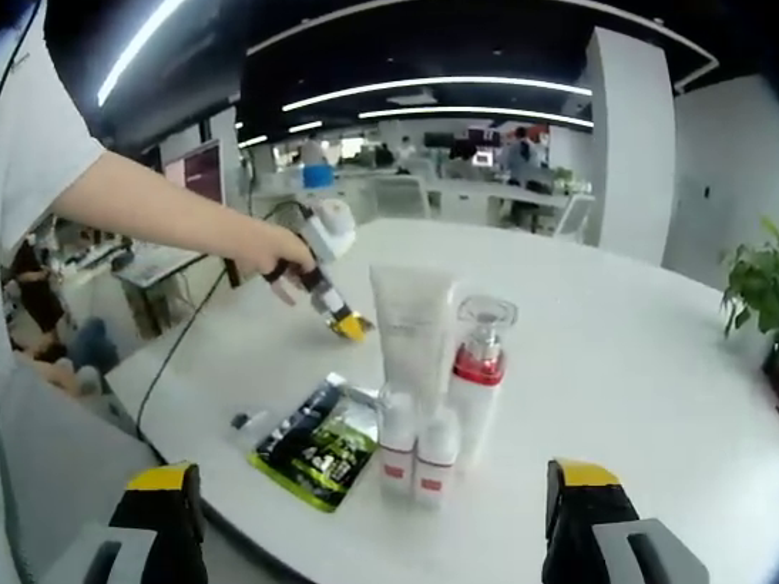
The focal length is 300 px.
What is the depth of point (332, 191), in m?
2.660
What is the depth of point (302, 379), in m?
0.397
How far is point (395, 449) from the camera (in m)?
0.199
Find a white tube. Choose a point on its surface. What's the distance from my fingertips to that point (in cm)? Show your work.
Where the fingertips would meet: pixel (397, 457), depth ≈ 12.8 cm
White tube: pixel (413, 296), depth ≈ 20.4 cm
Ahead = object depth - fingertip depth = 20.4 - 12.8 = 7.6 cm
Right of the fingertips ≈ 1.7 cm
Down from the fingertips ≈ -8.1 cm
Distance = sqrt(ahead^2 + right^2 + down^2) = sqrt(7.6^2 + 1.7^2 + (-8.1)^2) = 11.2 cm
